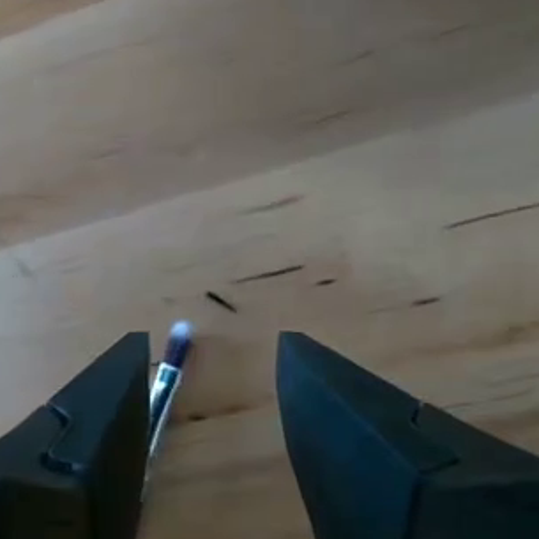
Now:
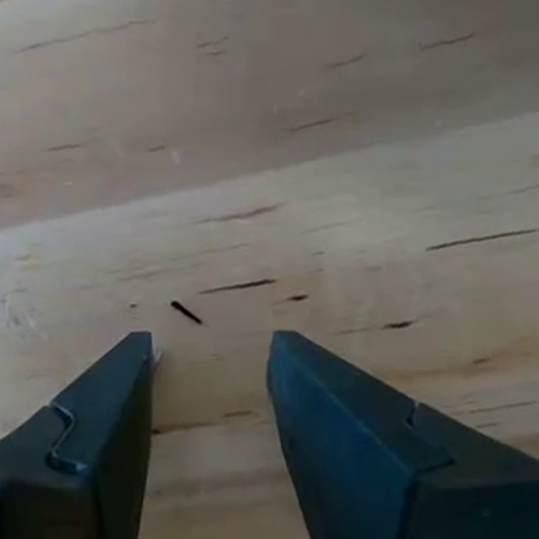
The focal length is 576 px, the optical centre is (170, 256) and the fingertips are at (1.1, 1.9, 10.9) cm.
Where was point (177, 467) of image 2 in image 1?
[218, 451]
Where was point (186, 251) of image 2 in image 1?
[216, 245]
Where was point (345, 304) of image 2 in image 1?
[372, 285]
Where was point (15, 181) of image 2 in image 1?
[52, 190]
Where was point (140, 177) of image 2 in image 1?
[167, 179]
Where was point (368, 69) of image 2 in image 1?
[379, 63]
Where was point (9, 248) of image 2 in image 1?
[52, 253]
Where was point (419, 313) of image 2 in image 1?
[445, 289]
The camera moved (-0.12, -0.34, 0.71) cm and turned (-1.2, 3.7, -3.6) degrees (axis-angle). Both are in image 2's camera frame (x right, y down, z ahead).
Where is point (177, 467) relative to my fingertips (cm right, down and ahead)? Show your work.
Same point in image 1: (218, 451)
Lens distortion: small
Without the rotation = (218, 451) rotated by (1.2, -3.7, 3.6) degrees = (169, 439)
Parallax in y = 439 − 467 = -28 px
Pixels from centre = 439 − 256 = 183 px
Depth = (focal length × move down − pixels from centre × move ahead) ÷ parallax = (576 × (-0.34) − 183 × 0.71) ÷ (-28) = (-195.84 − 129.93) ÷ (-28) = -325.77 ÷ (-28) = 11.6 cm
Right of the camera = (x − centre x) × depth ÷ focal length = (177 − 170) × 11.6 ÷ 576 = 0.1 cm
Down from the camera = (y − centre y) × depth ÷ focal length = (467 − 256) × 11.6 ÷ 576 = 4.2 cm
Offset = (right, down, depth) − fingertips = (0.1, 4.2, 11.6) − (1.1, 1.9, 10.9) = (-1.0, 2.3, 0.7) cm
Between the fingers? no
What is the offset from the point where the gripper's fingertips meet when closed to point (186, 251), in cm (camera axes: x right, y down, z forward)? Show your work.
Same point in image 1: (216, 245)
Lens distortion: small
Without the rotation = (216, 245) rotated by (1.2, -3.7, 3.6) degrees = (180, 235)
Parallax in y = 235 − 251 = -16 px
Pixels from centre = 235 − 256 = -21 px
Depth = (focal length × move down − pixels from centre × move ahead) ÷ parallax = (576 × (-0.34) − (-21) × 0.71) ÷ (-16) = (-195.84 − (-14.91)) ÷ (-16) = -180.93 ÷ (-16) = 11.3 cm
Right of the camera = (x − centre x) × depth ÷ focal length = (186 − 170) × 11.3 ÷ 576 = 0.3 cm
Down from the camera = (y − centre y) × depth ÷ focal length = (251 − 256) × 11.3 ÷ 576 = -0.1 cm
Offset = (right, down, depth) − fingertips = (0.3, -0.1, 11.3) − (1.1, 1.9, 10.9) = (-0.8, -2.0, 0.4) cm
Between the fingers? maybe
